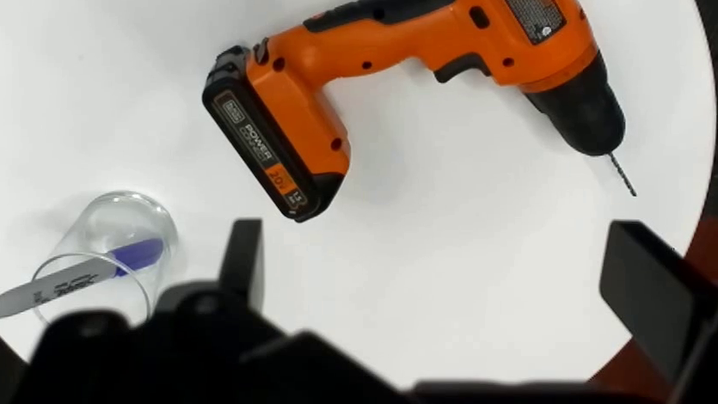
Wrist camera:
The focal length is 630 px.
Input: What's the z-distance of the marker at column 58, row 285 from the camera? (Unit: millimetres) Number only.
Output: 404
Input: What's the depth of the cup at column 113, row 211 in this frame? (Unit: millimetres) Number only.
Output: 461
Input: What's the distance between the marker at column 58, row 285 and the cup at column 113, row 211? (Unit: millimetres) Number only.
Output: 76
